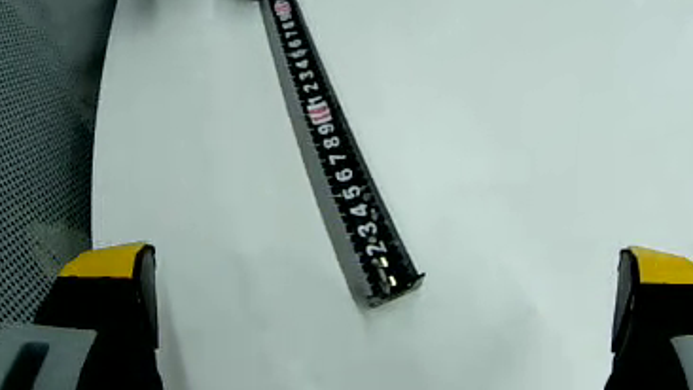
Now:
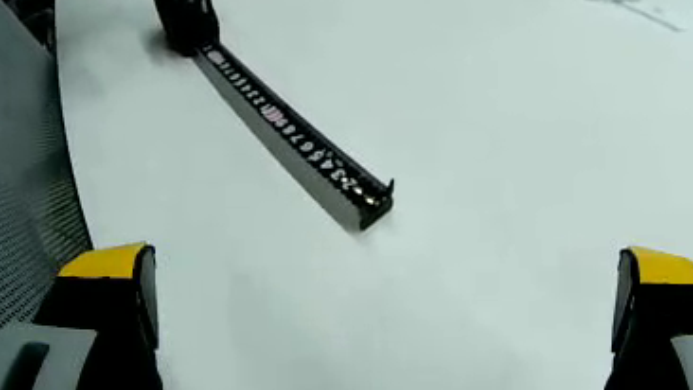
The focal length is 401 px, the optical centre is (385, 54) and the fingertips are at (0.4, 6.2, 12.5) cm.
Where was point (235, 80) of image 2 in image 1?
[293, 49]
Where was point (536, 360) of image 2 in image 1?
out of view
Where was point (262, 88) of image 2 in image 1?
[319, 69]
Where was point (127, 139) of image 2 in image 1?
[159, 93]
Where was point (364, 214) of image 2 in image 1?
[380, 293]
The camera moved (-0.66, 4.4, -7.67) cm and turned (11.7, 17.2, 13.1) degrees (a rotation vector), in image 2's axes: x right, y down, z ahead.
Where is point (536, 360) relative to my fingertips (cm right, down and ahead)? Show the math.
Match in image 1: out of view, so can't triangulate
Depth by eye: about 13.4 cm
Right of the camera: about 6.9 cm
Down from the camera: about 13.9 cm
Offset = (right, down, depth) - fingertips = (6.9, 13.9, 13.4) - (0.4, 6.2, 12.5) = (6.5, 7.7, 0.9) cm
Would the fingertips close on that exact spot? no
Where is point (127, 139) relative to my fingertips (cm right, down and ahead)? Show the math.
Match in image 1: (159, 93)
Lens distortion: too large to triangulate
Depth by eye: about 24.2 cm
Right of the camera: about -18.6 cm
Down from the camera: about 6.1 cm
Offset = (right, down, depth) - fingertips = (-18.6, 6.1, 24.2) - (0.4, 6.2, 12.5) = (-19.0, -0.1, 11.7) cm
Would the fingertips close on that exact spot? no
